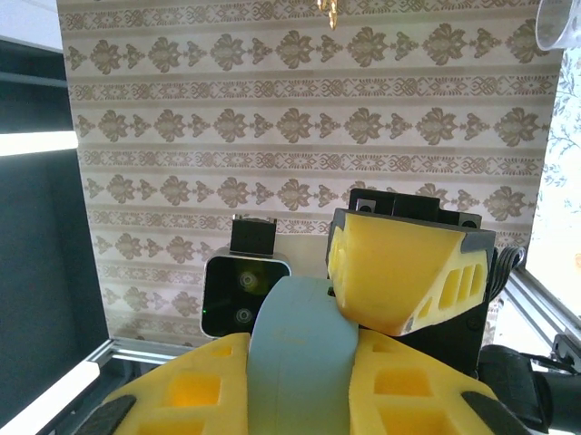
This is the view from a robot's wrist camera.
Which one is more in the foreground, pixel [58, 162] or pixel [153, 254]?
pixel [153, 254]

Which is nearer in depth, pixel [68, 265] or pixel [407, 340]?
pixel [407, 340]

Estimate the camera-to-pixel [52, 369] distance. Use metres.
around 2.79 m

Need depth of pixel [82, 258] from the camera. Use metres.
around 2.88 m

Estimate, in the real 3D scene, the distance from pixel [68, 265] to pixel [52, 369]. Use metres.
around 0.83 m

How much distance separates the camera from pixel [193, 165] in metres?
around 0.77 m

